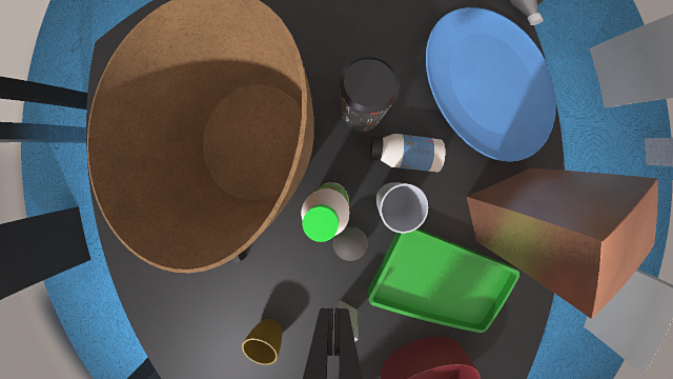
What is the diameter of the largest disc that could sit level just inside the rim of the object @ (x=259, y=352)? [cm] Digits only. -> 5.2
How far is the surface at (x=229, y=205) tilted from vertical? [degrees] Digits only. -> 10
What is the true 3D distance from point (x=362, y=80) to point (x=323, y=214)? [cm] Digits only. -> 11.8
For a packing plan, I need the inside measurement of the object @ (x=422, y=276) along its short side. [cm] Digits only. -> 11.6
